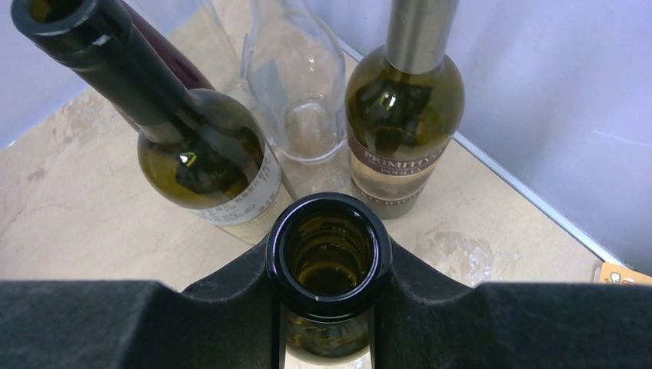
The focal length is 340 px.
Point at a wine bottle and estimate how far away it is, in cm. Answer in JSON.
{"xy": [404, 88], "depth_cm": 17.5}
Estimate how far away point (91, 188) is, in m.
0.41
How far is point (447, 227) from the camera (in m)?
0.36
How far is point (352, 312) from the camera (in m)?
0.10
